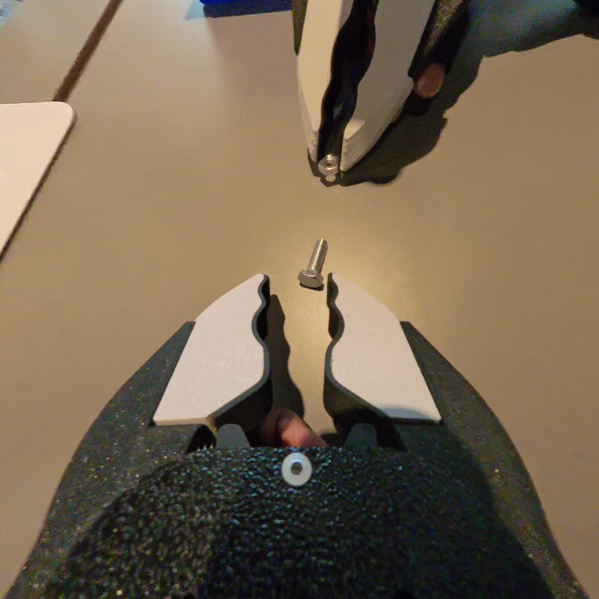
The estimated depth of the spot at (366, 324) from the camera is 9.4 cm.
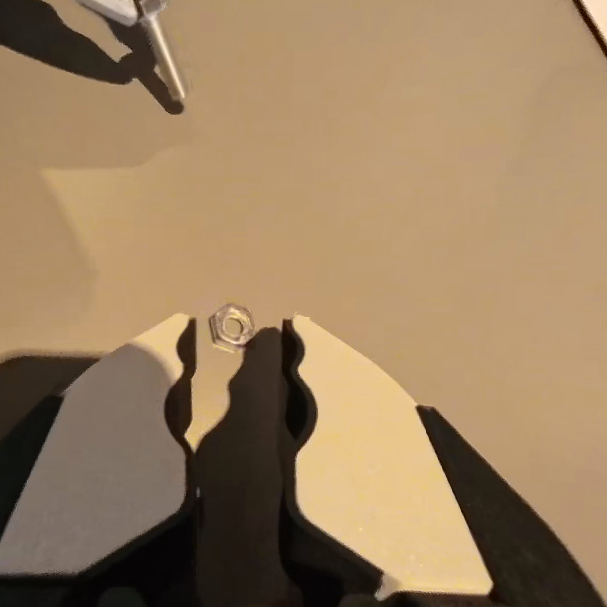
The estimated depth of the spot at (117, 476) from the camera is 6.9 cm.
